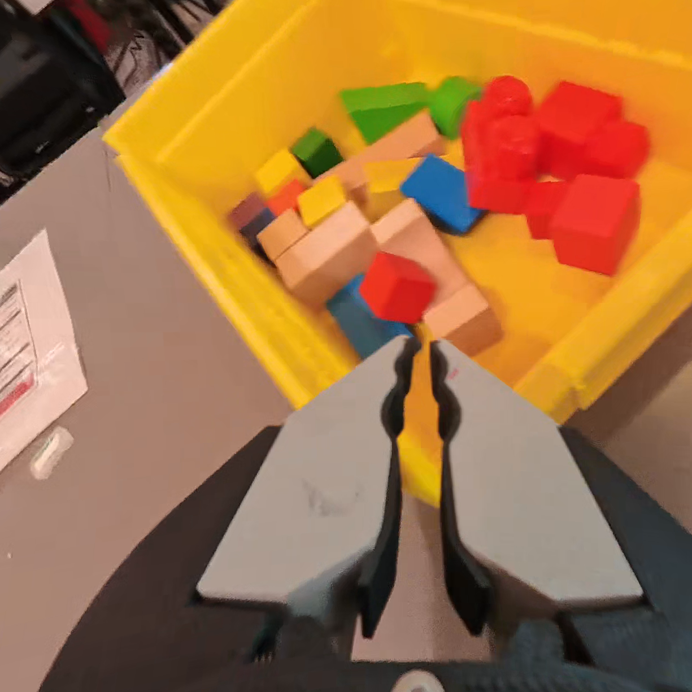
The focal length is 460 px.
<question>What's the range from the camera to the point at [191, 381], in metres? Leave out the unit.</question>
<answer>0.339</answer>
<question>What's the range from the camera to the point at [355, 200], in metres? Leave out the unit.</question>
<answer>0.295</answer>
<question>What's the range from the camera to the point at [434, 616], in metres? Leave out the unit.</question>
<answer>0.183</answer>
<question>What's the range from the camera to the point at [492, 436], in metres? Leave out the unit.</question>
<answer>0.088</answer>
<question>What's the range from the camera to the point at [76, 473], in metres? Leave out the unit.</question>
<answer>0.358</answer>
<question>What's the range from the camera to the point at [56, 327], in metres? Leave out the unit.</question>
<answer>0.470</answer>
